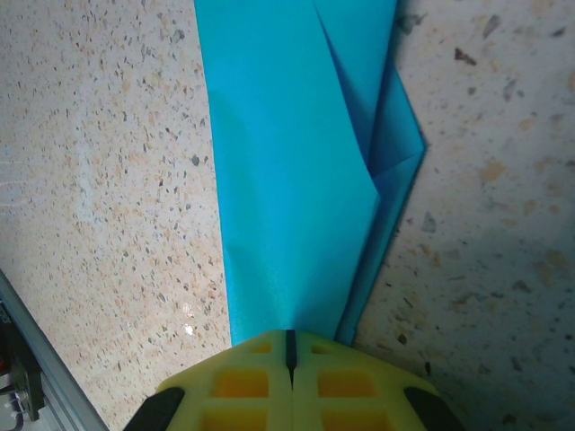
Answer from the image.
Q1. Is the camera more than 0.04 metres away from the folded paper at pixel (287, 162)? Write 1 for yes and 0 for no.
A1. 1

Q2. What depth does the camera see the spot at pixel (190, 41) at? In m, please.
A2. 0.101 metres

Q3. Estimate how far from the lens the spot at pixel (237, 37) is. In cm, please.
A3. 8.5 centimetres

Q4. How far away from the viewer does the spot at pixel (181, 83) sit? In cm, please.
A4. 10.7 centimetres

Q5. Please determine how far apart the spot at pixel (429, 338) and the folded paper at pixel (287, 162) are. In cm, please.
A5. 4.8 centimetres

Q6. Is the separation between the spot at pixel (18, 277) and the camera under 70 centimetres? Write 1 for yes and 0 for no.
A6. 1

